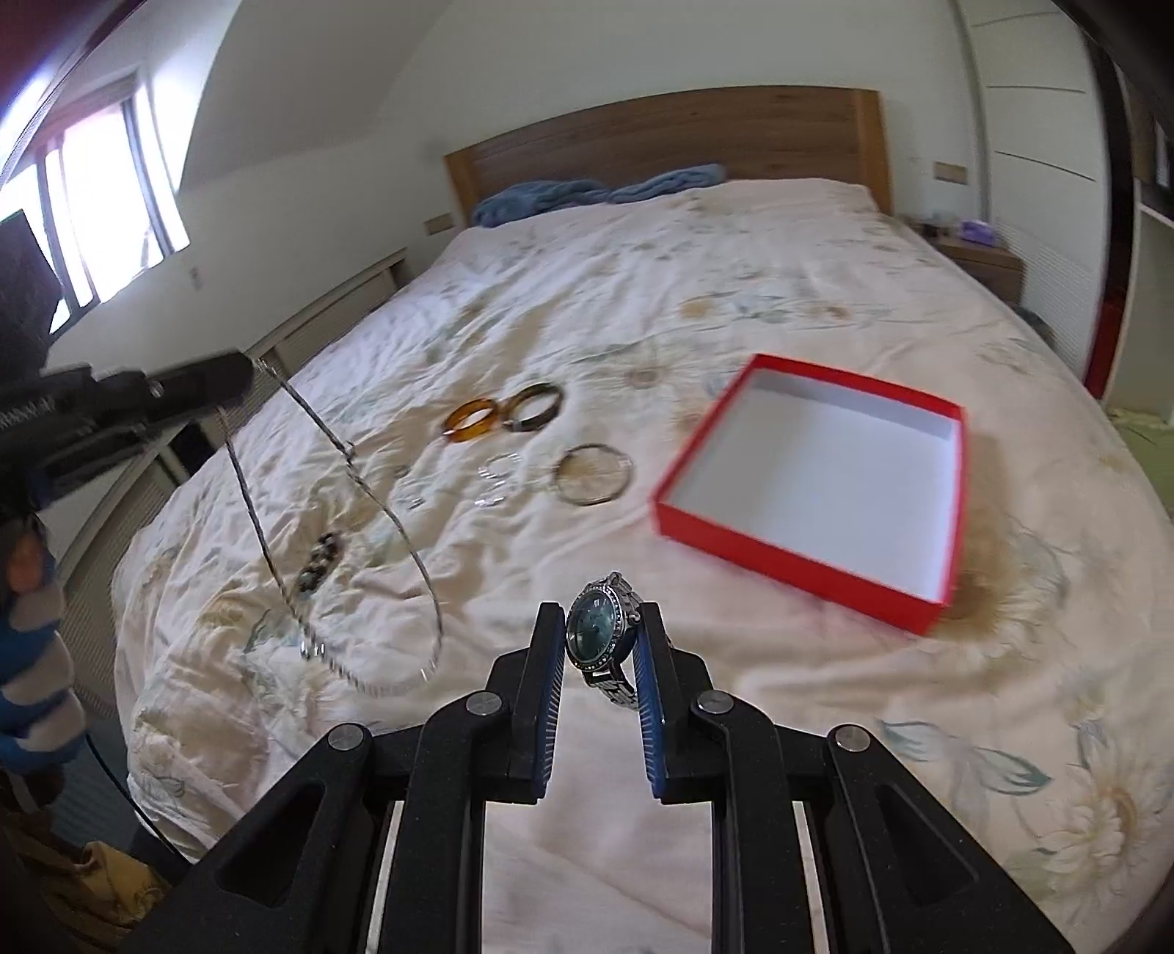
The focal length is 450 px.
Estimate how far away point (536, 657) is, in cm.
9.5
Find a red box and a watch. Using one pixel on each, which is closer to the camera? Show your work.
Red box: at (821, 478), depth ≈ 32.9 cm
Watch: at (605, 614), depth ≈ 11.6 cm
Compare the depths: 11.6 < 32.9
Closer to the camera: watch
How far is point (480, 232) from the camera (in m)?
1.417
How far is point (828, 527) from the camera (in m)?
0.297
